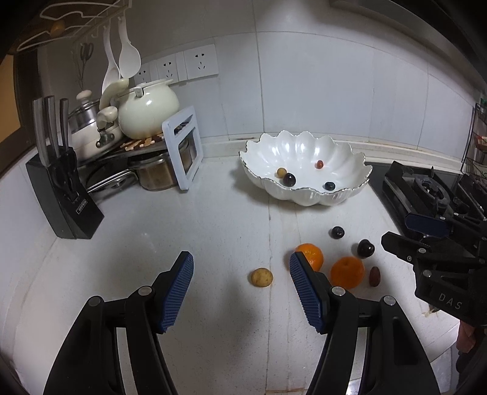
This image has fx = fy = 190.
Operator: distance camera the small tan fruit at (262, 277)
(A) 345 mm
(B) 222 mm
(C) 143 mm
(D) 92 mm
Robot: (B) 222 mm
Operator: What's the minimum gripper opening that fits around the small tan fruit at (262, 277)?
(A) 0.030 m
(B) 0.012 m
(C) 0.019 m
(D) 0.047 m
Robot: (A) 0.030 m
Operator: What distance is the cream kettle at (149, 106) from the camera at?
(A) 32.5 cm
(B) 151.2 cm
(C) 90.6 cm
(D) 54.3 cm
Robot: (A) 32.5 cm
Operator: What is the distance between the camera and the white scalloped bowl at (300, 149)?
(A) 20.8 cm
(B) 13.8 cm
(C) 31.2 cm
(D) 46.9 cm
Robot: (D) 46.9 cm
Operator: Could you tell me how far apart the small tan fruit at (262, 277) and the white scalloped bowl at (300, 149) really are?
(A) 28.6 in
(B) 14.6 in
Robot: (B) 14.6 in
